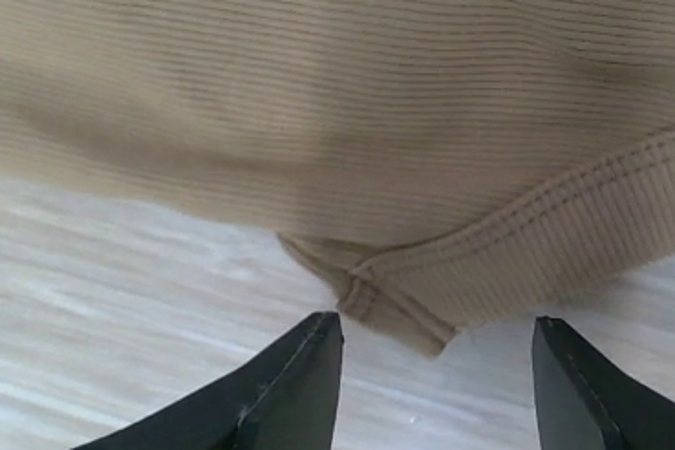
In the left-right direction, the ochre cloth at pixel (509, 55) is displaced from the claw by 15 millimetres right.
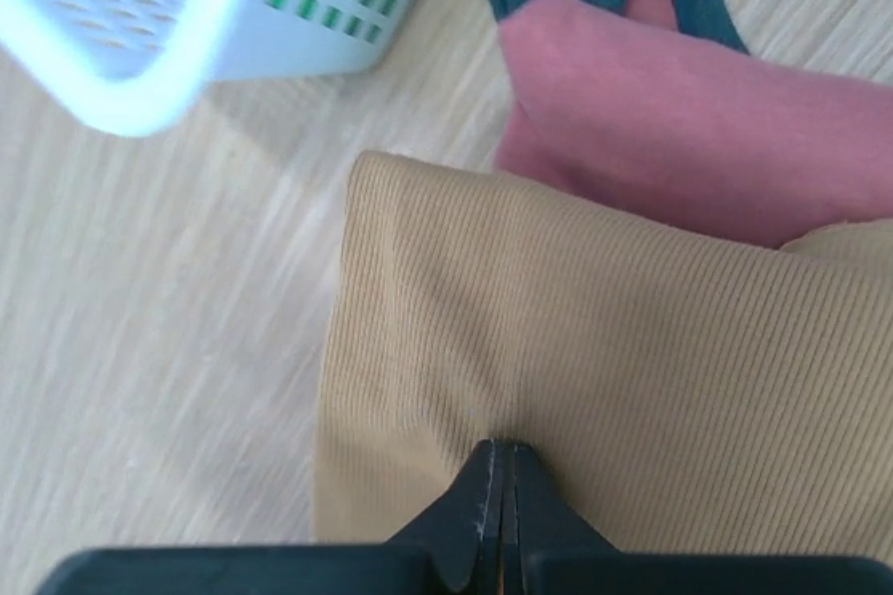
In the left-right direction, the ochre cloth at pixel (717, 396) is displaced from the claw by 44 millimetres right.
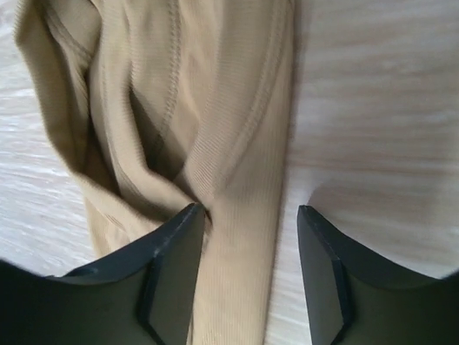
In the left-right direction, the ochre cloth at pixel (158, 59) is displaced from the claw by 42 millimetres left.
